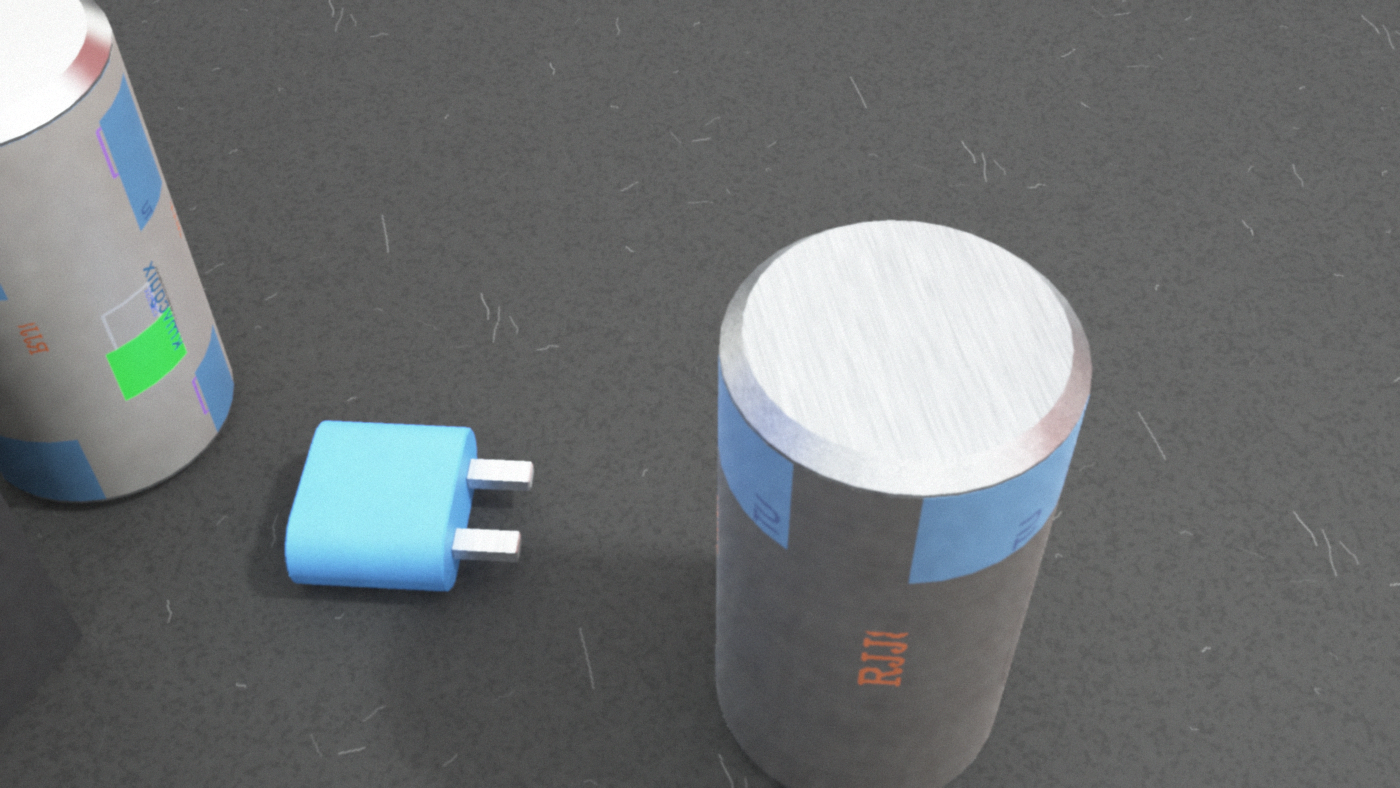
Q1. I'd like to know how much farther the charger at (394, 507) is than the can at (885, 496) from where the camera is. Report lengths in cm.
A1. About 11.8 centimetres further away.

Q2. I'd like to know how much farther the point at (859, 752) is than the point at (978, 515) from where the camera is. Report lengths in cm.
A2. About 6.0 centimetres further away.

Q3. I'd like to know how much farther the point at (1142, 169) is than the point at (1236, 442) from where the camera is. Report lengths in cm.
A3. About 7.4 centimetres further away.

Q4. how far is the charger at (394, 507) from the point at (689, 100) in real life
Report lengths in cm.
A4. It's about 19.9 centimetres.

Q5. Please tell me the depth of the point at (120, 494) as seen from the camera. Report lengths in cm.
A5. Looks like 38.9 centimetres.

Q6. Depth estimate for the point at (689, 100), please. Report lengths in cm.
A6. Somewhere near 50.4 centimetres.

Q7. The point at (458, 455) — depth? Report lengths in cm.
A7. 37.7 centimetres, roughly.

